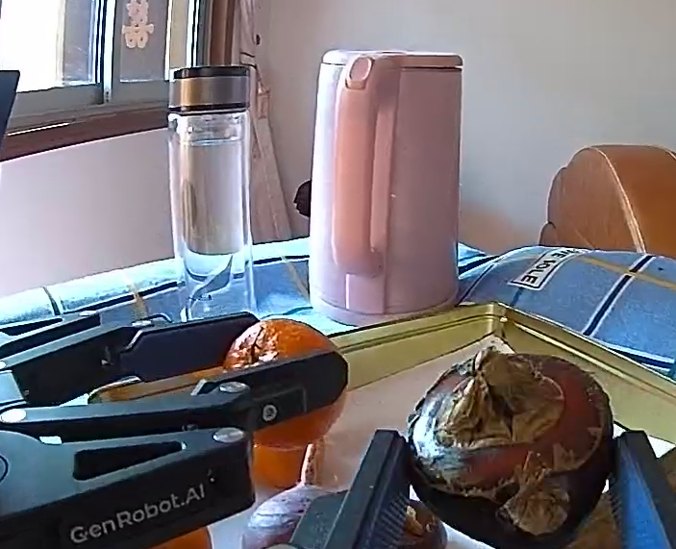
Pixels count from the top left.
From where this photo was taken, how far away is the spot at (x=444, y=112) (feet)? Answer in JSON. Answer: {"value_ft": 1.5}
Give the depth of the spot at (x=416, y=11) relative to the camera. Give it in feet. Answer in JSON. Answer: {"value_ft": 7.9}
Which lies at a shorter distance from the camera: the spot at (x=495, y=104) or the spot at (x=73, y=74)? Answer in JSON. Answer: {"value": "spot at (x=73, y=74)"}
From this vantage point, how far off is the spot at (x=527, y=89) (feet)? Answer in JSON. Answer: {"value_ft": 7.7}
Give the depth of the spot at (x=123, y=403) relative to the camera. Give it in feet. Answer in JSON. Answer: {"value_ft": 0.5}
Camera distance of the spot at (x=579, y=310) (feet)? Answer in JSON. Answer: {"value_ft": 1.4}
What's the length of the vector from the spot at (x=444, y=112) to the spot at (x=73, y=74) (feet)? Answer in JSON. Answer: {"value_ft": 5.3}
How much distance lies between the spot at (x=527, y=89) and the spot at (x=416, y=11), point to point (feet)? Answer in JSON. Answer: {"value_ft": 2.0}
